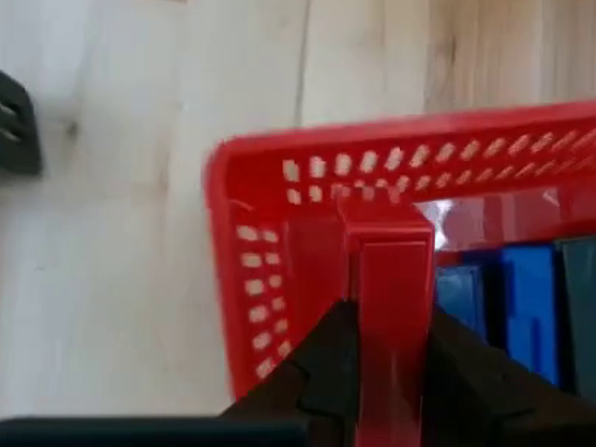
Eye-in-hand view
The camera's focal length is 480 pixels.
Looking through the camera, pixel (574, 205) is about 166 mm away.
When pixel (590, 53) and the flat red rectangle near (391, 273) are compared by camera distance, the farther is pixel (590, 53).
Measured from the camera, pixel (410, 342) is 84 mm away.
